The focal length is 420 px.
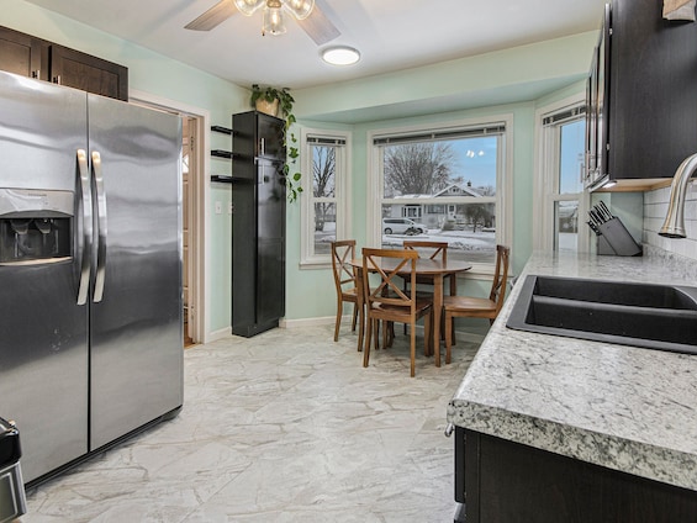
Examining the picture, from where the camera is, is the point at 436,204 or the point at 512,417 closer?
the point at 512,417

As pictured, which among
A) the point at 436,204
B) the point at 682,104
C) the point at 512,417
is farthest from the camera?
the point at 436,204

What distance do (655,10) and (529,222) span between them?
2386 millimetres

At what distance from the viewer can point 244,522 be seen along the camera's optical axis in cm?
162

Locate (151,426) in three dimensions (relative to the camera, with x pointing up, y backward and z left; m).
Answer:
(-0.91, -2.27, 1.09)

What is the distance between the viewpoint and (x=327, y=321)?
476 cm

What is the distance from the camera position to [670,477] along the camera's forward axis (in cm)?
47

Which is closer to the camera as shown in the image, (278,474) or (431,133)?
(278,474)

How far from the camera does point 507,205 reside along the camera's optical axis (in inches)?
157

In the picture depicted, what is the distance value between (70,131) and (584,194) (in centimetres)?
354

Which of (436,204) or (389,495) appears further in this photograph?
(436,204)

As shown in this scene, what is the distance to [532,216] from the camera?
386 cm

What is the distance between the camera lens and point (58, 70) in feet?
8.08

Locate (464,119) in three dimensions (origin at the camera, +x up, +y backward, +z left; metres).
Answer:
(1.39, -4.13, -1.13)

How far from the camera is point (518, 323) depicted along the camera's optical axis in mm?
1038

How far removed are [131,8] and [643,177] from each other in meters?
3.02

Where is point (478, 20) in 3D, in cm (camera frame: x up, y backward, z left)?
(164, -289, -88)

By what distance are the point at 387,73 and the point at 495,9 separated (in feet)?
4.28

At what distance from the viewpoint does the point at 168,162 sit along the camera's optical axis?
226cm

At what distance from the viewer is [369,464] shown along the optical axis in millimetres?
2022

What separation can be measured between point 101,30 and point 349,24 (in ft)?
5.78

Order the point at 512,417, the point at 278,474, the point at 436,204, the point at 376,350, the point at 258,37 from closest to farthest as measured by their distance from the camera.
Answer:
1. the point at 512,417
2. the point at 278,474
3. the point at 258,37
4. the point at 376,350
5. the point at 436,204

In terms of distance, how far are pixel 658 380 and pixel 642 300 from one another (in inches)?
45.9
